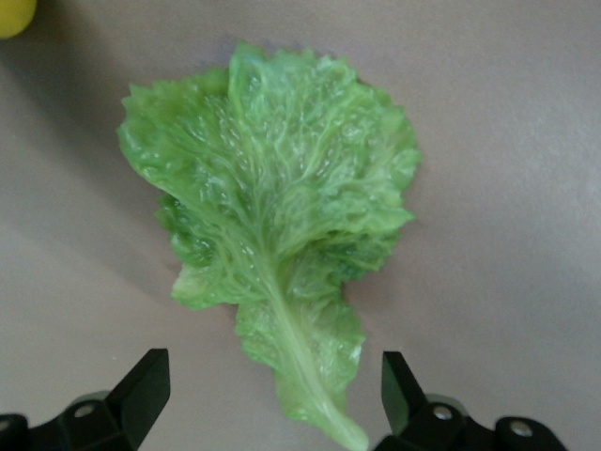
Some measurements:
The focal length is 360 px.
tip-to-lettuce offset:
right by 0.3 centimetres, up by 8.7 centimetres, back by 1.7 centimetres
